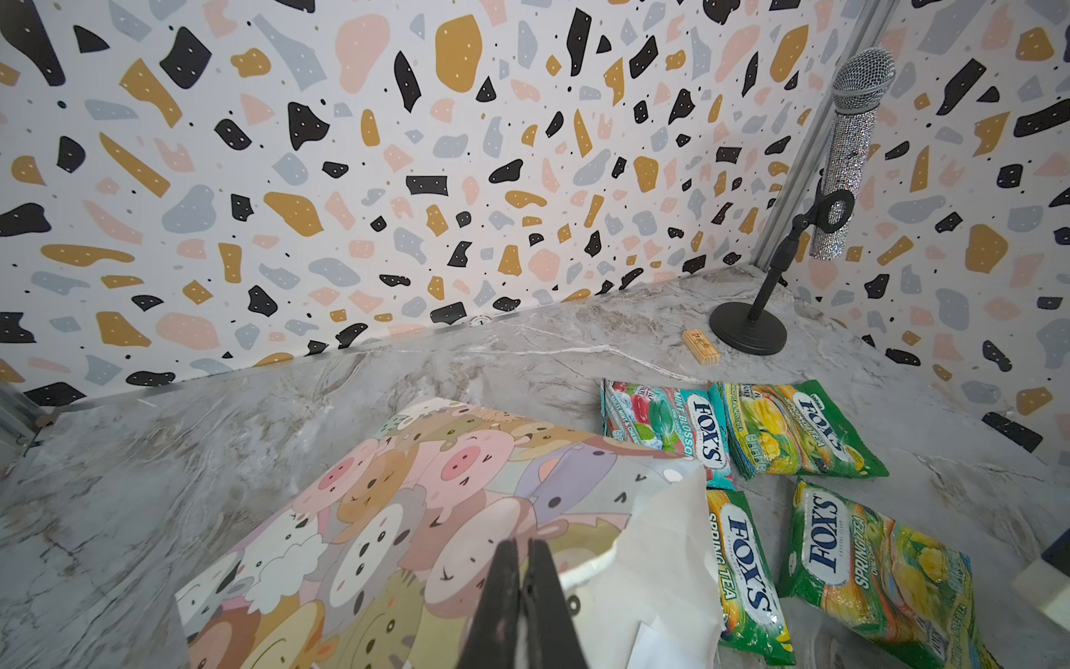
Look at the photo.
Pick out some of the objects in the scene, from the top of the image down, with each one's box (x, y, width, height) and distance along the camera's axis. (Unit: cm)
silver glitter microphone: [810, 47, 85, 213]; 38.8 cm
black microphone stand: [709, 181, 145, 174]; 59.6 cm
small yellow box: [683, 329, 38, 36]; 57.8 cm
green candy bag: [601, 379, 135, 111]; 44.1 cm
green candy bag: [709, 381, 179, 98]; 43.5 cm
cartoon animal paper bag: [176, 398, 525, 271]; 17.4 cm
green candy bag: [778, 482, 222, 187]; 32.7 cm
green candy bag: [706, 489, 89, 177]; 31.2 cm

